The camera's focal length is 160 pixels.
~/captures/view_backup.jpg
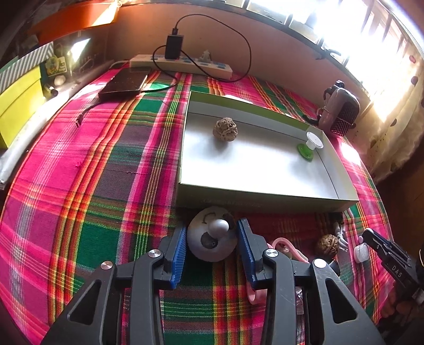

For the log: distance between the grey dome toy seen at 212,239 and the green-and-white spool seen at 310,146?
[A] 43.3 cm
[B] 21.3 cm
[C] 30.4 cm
B
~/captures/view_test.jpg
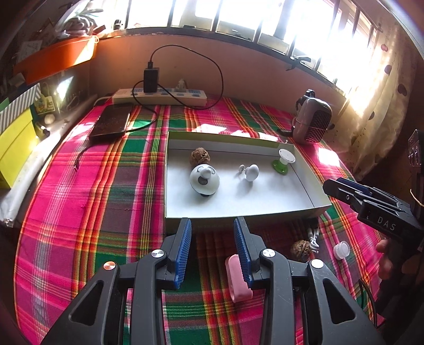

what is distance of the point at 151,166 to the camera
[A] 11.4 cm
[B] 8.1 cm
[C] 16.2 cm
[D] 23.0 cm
D
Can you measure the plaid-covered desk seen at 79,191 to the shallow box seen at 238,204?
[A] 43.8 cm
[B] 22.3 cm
B
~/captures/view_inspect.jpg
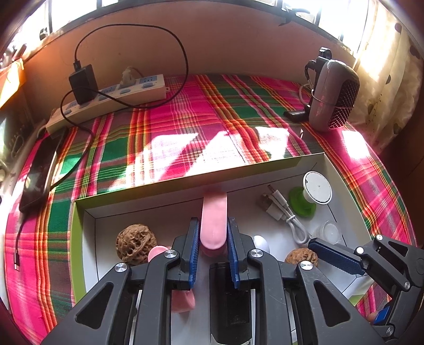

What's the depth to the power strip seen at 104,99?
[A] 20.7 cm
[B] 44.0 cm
A
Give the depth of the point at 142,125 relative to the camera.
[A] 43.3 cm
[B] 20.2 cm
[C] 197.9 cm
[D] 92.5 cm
B
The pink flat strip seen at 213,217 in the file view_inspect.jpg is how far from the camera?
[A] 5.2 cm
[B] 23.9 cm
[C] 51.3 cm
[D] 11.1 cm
D
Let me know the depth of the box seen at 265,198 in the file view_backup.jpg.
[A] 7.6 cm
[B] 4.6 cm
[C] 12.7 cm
C
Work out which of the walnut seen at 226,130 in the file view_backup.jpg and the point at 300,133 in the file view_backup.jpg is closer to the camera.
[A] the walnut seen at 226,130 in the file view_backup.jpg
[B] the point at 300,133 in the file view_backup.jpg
A
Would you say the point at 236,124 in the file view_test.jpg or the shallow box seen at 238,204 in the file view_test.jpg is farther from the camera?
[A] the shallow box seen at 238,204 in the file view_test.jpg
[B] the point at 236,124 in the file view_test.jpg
B
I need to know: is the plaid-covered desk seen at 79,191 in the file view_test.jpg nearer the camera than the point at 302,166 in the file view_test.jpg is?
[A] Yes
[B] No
A
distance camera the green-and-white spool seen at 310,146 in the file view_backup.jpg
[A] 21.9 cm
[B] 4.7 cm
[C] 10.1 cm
A
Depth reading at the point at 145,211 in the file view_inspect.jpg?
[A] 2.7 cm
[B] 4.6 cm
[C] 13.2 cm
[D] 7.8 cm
C
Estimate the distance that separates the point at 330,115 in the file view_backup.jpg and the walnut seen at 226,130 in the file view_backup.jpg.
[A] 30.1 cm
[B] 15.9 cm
A
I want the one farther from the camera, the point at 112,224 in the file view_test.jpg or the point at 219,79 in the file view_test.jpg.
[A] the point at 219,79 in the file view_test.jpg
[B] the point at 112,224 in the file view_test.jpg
A
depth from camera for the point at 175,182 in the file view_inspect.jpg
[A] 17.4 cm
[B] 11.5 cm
B
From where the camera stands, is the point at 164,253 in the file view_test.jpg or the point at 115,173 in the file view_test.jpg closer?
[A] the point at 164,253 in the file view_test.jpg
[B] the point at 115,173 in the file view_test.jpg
A
